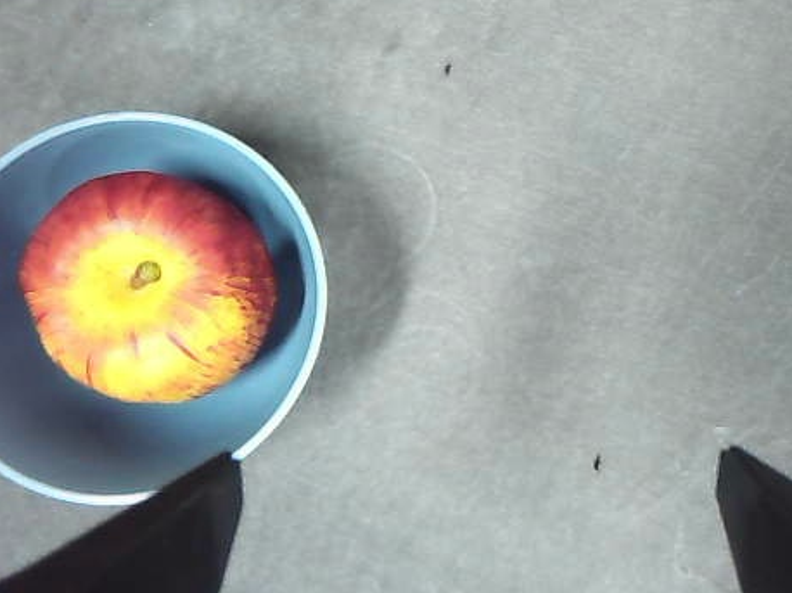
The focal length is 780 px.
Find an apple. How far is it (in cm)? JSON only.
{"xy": [146, 274], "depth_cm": 23.0}
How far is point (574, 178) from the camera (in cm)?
31.0
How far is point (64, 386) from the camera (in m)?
0.265
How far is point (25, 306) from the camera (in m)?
0.262
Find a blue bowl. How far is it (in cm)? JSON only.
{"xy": [70, 441], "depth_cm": 25.0}
